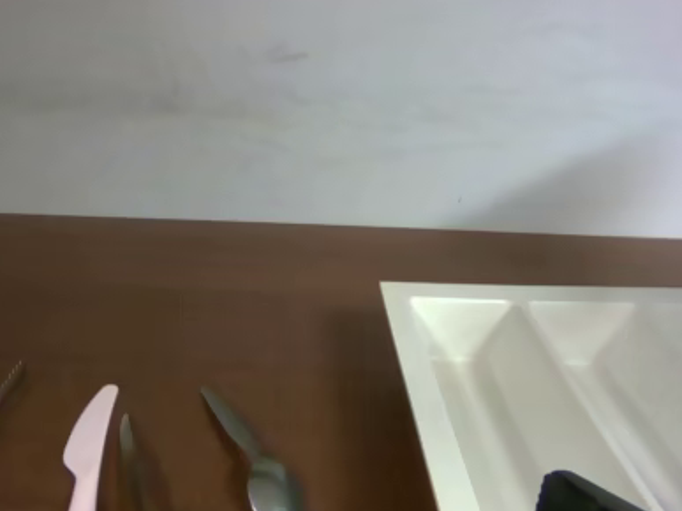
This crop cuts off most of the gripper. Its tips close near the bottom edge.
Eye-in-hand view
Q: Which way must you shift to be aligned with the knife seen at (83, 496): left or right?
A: Left, that's it.
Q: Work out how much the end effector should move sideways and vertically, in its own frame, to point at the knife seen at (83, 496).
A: You'd move 9.8 cm left and 15.3 cm down.
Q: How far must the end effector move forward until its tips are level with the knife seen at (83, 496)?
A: 15.5 cm forward.
